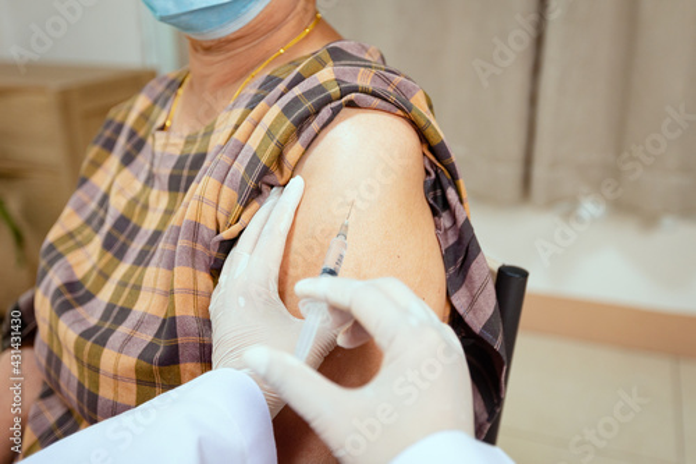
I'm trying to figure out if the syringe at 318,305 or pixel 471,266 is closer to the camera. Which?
syringe at 318,305
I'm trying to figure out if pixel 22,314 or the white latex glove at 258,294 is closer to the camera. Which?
white latex glove at 258,294
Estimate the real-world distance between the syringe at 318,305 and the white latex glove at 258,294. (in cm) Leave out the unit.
7.8
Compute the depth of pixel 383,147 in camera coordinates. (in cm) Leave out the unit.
63.7
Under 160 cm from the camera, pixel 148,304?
yes
